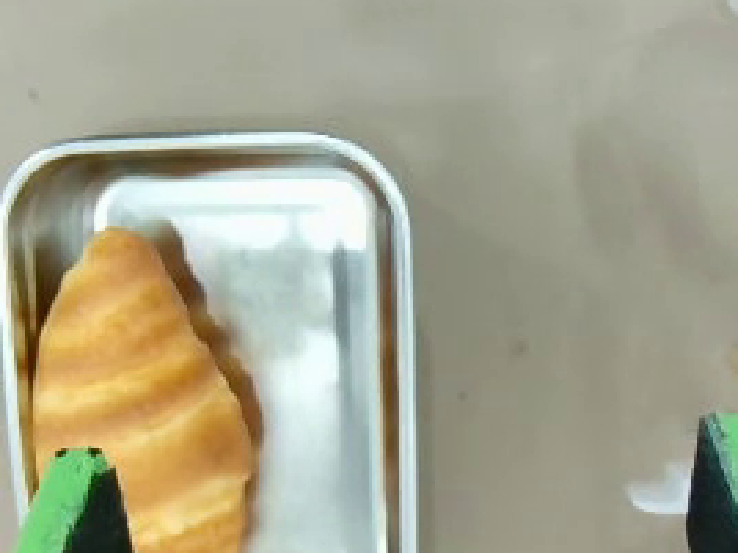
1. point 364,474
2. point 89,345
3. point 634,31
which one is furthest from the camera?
point 364,474

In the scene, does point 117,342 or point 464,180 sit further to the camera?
point 464,180

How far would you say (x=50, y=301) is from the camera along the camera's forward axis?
12.57 inches

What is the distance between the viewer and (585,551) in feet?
1.162

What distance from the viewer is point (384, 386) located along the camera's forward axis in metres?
0.347

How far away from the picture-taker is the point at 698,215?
1.093 ft

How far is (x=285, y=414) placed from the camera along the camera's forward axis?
0.352 meters

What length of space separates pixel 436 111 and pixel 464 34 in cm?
2.8

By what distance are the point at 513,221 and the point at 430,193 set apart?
30 millimetres

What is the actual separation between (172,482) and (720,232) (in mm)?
201

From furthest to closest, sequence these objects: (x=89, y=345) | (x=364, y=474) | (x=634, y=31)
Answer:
1. (x=364, y=474)
2. (x=634, y=31)
3. (x=89, y=345)

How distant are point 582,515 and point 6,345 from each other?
207mm

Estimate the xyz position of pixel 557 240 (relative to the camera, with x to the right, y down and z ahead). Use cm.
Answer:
(6.4, -1.2, 33.8)

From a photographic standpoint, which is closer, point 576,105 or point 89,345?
point 89,345

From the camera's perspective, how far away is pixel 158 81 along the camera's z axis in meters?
0.340

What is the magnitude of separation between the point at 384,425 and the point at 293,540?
5.6 centimetres

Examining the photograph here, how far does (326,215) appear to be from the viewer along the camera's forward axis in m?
0.342

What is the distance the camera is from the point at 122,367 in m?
0.302

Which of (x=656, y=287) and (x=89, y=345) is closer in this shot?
(x=89, y=345)

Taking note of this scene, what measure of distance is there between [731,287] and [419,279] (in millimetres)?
109

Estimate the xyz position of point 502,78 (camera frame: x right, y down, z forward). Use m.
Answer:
(0.045, -0.067, 0.332)

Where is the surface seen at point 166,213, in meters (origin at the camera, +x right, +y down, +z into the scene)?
(-0.071, -0.022, 0.345)

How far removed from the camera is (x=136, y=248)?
12.36 inches
